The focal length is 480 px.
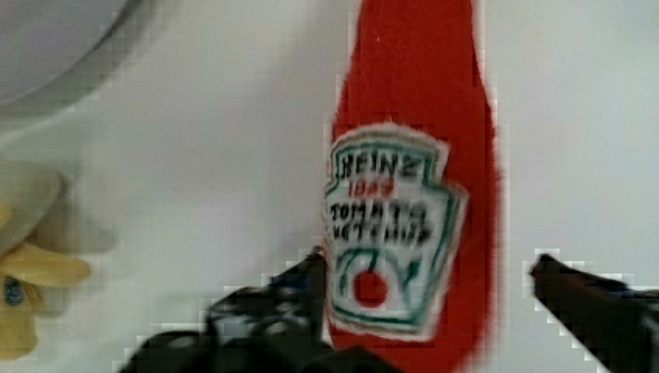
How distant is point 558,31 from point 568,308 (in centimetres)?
14.5

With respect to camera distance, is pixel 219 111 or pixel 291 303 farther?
pixel 219 111

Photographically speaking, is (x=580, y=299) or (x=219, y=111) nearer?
(x=580, y=299)

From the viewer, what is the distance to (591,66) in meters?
0.230

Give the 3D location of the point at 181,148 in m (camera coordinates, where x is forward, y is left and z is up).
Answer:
(0.221, 0.072, 0.015)

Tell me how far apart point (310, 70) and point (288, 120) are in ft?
0.087

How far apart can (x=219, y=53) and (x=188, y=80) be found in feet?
0.063

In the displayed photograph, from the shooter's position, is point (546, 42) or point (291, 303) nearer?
point (291, 303)

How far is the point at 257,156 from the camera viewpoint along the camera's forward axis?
0.718 feet

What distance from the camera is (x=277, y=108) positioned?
0.729ft

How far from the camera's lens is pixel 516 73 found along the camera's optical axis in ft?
0.754

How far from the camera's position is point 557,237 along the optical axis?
0.219m

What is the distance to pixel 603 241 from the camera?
0.219 meters

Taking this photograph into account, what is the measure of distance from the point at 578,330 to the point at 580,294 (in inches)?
0.43

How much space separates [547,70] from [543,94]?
1.2 cm

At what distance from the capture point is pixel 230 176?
0.218 metres

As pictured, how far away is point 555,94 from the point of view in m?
0.228

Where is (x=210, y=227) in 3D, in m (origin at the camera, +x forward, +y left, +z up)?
(0.216, 0.057, -0.021)

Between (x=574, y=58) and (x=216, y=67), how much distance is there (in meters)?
0.170

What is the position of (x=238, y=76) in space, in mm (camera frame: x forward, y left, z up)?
(225, 46, 49)

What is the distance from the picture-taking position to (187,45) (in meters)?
0.229
